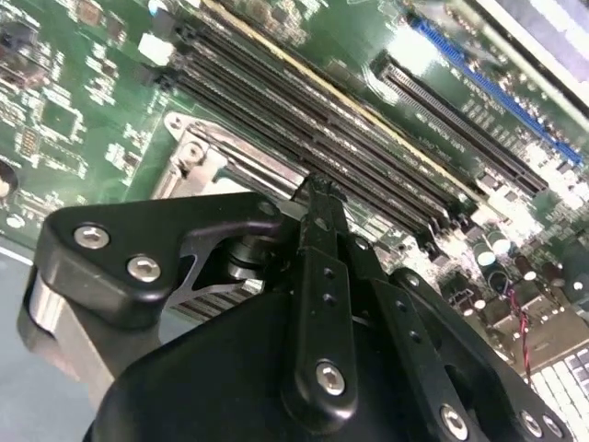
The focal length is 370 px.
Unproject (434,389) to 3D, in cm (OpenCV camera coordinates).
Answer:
(2.7, 3.3, 7.0)

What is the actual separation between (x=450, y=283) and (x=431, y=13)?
0.148m

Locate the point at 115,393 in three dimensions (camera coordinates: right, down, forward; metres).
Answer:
(-0.026, 0.025, 0.053)

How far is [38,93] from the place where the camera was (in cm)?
15.6

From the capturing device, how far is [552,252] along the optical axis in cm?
18.6

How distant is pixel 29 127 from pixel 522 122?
21.5cm

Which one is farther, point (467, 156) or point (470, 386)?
point (467, 156)

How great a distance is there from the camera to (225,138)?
159 mm

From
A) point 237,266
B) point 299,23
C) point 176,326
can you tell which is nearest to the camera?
point 237,266

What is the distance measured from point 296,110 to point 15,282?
0.175 m

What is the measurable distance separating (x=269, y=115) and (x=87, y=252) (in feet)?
0.337

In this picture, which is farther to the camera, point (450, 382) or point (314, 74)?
point (314, 74)

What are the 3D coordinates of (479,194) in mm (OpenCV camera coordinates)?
(78, -10, 152)

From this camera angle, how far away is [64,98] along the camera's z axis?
0.512ft

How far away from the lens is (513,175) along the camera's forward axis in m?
0.153

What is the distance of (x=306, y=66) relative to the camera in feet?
0.462

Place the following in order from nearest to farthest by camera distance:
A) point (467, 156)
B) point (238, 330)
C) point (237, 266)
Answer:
point (238, 330)
point (237, 266)
point (467, 156)

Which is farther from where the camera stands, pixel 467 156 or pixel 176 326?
pixel 176 326

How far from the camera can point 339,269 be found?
0.095 metres

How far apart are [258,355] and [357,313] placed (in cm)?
3.8

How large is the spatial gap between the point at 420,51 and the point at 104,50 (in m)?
0.123

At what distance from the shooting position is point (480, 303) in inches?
7.61

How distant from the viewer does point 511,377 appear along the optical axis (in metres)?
0.088
